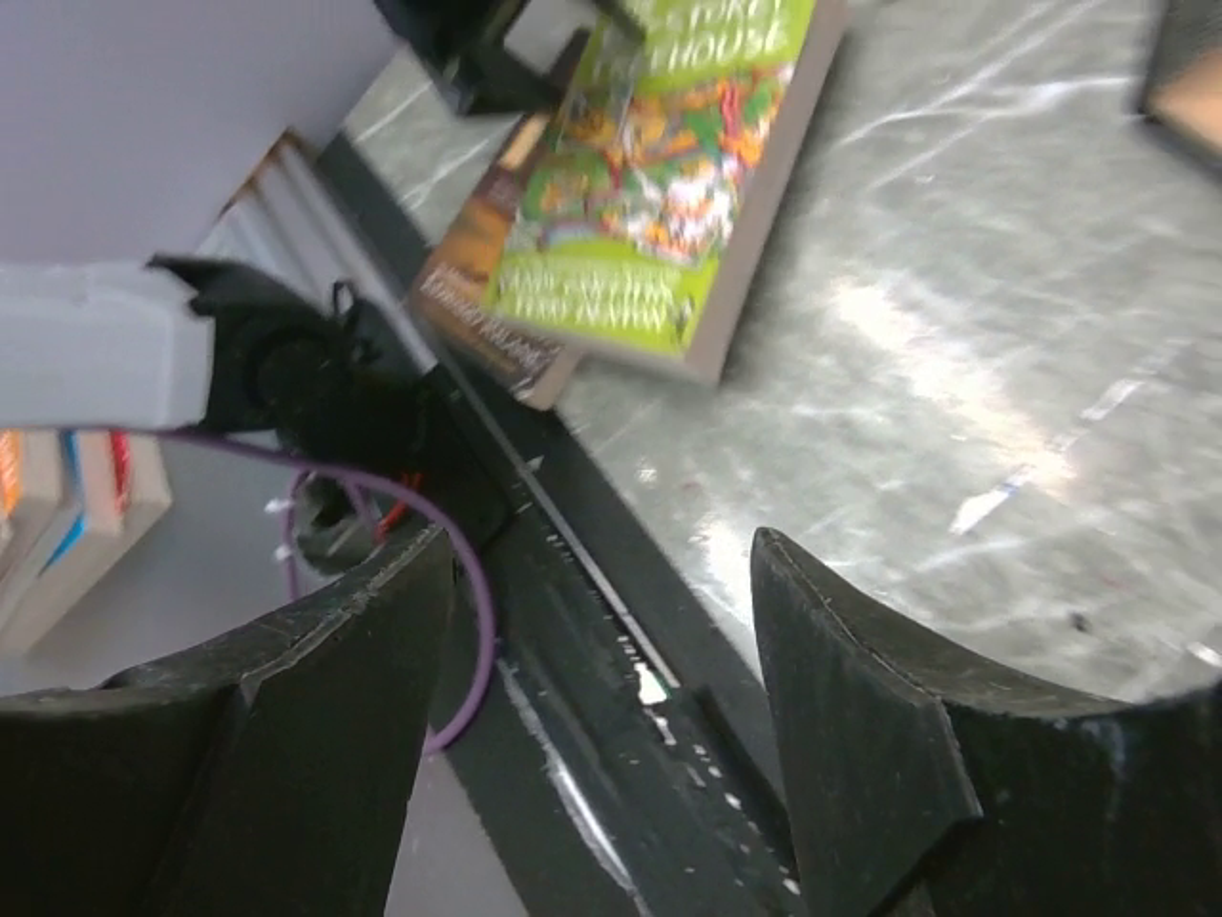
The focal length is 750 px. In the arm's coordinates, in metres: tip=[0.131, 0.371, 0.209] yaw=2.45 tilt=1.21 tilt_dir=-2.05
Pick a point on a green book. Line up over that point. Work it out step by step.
Green book: at (652, 195)
Spot straight below the gripper: (843, 611)
Offset right in the image ~ -0.060 m
Offset up in the image ~ 0.189 m
Image right, in the arm's axes = (cos(yaw), sin(yaw)) = (cos(2.45), sin(2.45)) = (-0.770, 0.638)
Image up, in the arm's axes = (-sin(yaw), cos(yaw)) = (-0.638, -0.770)
Move = offset right * image right + offset up * image up = -0.060 * (-0.770, 0.638) + 0.189 * (-0.638, -0.770) = (-0.074, -0.184) m
Goal = tip + move = (0.131, 0.371) + (-0.074, -0.184) = (0.057, 0.187) m
Distance to move = sqrt((-0.074)**2 + (-0.184)**2) = 0.198 m
Lined up already (within 0.02 m)? 0.198 >= 0.02, so no
